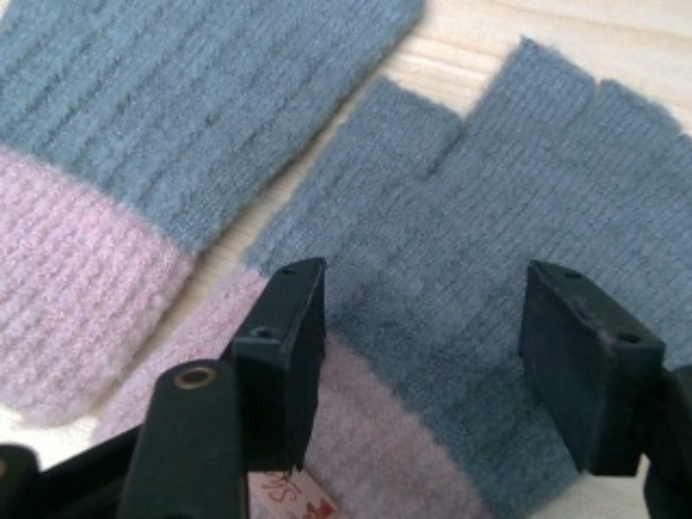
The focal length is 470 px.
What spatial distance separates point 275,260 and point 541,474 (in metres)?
0.079

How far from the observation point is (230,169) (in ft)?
0.394

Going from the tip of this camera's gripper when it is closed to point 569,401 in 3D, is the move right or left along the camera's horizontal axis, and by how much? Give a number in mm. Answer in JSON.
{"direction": "right", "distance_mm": 20}

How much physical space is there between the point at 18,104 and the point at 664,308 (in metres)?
0.175

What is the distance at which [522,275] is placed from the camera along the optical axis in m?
0.117

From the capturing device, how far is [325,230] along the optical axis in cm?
12.2

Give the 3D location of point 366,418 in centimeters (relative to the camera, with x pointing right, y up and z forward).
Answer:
(0.5, -3.8, 11.1)

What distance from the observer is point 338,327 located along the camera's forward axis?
0.375 ft

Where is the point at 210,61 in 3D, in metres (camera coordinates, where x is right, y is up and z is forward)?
(-0.036, 0.054, 0.130)

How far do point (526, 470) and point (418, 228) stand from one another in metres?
0.063

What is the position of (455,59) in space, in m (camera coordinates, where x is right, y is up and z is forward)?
(0.032, 0.058, 0.134)

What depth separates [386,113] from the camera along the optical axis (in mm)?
128

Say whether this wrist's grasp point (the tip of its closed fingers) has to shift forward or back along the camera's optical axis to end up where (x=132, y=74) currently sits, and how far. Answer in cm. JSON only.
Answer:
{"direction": "forward", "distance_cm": 1.9}

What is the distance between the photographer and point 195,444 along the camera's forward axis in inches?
2.09

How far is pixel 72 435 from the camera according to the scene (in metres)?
0.108

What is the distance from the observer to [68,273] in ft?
0.371

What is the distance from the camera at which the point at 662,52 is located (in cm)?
12.7

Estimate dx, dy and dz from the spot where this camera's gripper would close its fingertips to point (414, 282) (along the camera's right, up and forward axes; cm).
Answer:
(0.1, 0.3, 0.7)

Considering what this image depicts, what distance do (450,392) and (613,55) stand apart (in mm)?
105

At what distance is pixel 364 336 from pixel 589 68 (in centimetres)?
9.9

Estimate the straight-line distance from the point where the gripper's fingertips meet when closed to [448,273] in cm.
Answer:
1.3

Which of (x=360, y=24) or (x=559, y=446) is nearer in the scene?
(x=559, y=446)

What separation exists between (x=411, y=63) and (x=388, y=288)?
0.220 ft

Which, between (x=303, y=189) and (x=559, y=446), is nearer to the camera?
(x=559, y=446)
